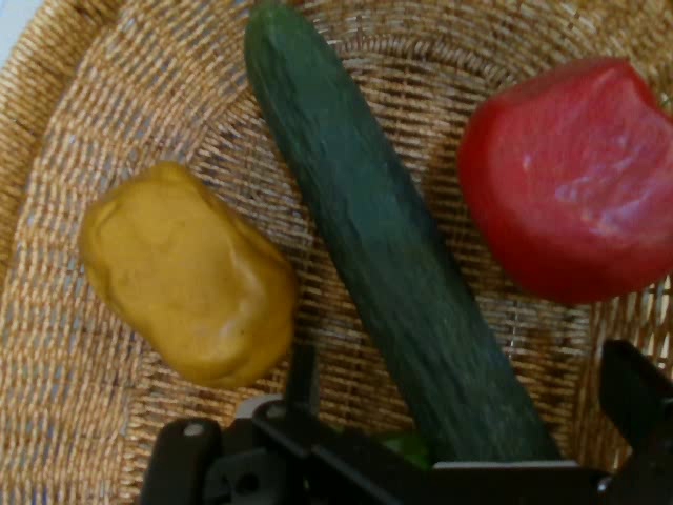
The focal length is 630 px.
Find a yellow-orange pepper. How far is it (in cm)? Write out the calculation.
Pixel: (190, 274)
Edges: (106, 194), (279, 361)
Apparent size = sqrt((279 - 106)^2 + (361 - 194)^2) = 240 px
Real size ≈ 8.9 cm
Distance = focal length * real size / apparent size = 630 * 8.9 / 240 = 23.4 cm
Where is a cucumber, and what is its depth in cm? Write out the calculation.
Pixel: (389, 254)
Edges: (337, 269), (433, 217)
Apparent size = sqrt((433 - 337)^2 + (269 - 217)^2) = 109 px
Real size ≈ 3.8 cm
Distance = focal length * real size / apparent size = 630 * 3.8 / 109 = 22.0 cm
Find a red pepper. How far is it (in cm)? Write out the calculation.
Pixel: (573, 179)
Edges: (565, 65), (565, 303)
Apparent size = 303 - 65 = 238 px
Real size ≈ 7.4 cm
Distance = focal length * real size / apparent size = 630 * 7.4 / 238 = 19.6 cm
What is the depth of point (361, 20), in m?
0.268
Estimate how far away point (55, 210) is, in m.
0.247
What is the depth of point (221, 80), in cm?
27.1
